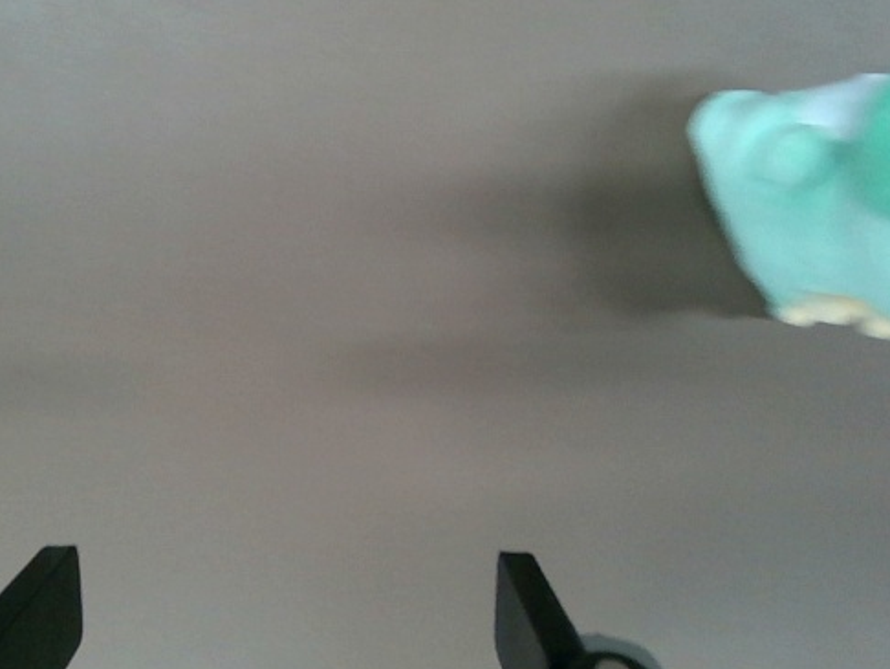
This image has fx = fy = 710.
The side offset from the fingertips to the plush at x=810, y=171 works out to 0.205 m right.
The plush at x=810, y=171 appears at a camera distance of 0.290 m.
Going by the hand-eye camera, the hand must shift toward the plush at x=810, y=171 up.
